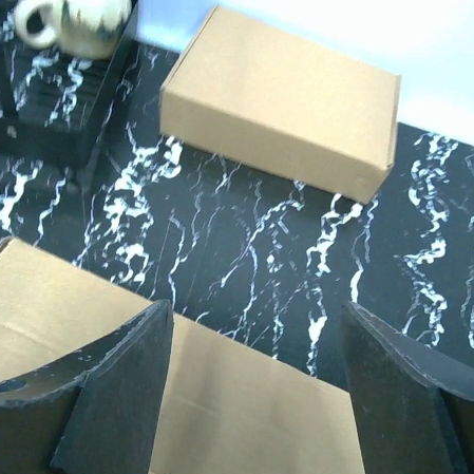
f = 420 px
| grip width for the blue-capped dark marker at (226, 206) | not in this picture |
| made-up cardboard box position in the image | (282, 100) |
